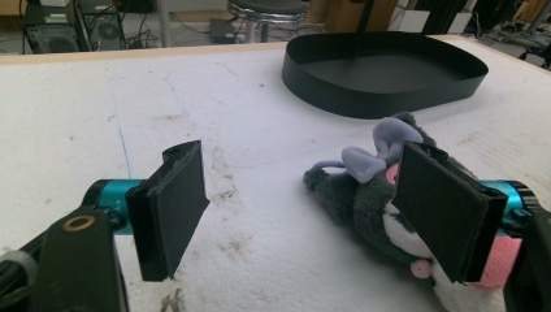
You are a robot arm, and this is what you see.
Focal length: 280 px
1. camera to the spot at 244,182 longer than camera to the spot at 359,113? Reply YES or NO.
NO
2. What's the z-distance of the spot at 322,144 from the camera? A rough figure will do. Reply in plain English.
The camera sees the spot at 322,144 at a depth of 24cm.
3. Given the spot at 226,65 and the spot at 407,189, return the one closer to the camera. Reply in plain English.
Of the spot at 226,65 and the spot at 407,189, nearest the camera position is the spot at 407,189.
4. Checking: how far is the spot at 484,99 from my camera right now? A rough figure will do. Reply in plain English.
From where the picture was taken, the spot at 484,99 is about 36cm away.
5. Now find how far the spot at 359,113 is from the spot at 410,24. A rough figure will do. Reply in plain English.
The distance of the spot at 410,24 from the spot at 359,113 is about 193cm.
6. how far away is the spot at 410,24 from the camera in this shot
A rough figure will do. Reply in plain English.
Seen from the camera, the spot at 410,24 lies at a depth of 183cm.
